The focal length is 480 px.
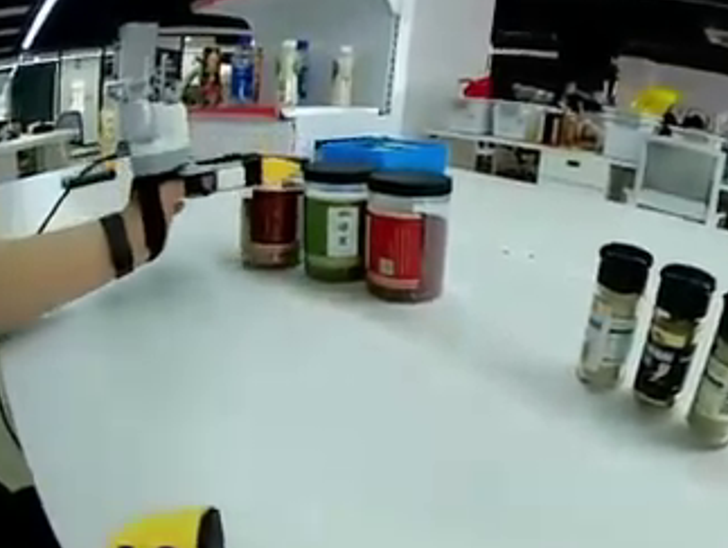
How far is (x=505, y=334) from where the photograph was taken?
41.2 centimetres

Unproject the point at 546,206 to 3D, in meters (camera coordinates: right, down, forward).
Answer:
(0.373, -0.144, 0.925)

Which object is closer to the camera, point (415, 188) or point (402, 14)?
point (415, 188)

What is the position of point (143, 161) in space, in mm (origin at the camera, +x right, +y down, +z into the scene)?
(-231, -112, 440)

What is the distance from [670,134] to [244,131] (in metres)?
1.994

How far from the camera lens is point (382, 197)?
1.483ft

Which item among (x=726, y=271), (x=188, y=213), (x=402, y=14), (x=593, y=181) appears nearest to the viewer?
(x=726, y=271)

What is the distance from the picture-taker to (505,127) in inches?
103.74

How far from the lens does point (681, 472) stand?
0.229 metres

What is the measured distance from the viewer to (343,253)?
0.512 meters

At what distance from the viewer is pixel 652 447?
0.255m

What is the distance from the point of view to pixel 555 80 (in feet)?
19.811

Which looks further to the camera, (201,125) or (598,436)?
(201,125)

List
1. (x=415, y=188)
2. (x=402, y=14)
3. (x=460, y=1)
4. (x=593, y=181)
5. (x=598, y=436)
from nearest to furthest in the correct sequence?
(x=598, y=436), (x=415, y=188), (x=402, y=14), (x=593, y=181), (x=460, y=1)

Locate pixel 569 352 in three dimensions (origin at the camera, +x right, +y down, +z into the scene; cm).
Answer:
(17.5, 6.9, 37.9)

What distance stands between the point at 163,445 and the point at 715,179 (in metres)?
2.387

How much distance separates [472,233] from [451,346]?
0.361 m

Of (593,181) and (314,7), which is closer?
(314,7)

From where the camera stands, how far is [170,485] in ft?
0.802

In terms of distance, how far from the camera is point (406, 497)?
0.789ft

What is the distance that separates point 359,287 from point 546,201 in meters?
0.640

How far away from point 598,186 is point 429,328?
7.304ft

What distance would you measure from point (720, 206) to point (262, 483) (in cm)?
248.6
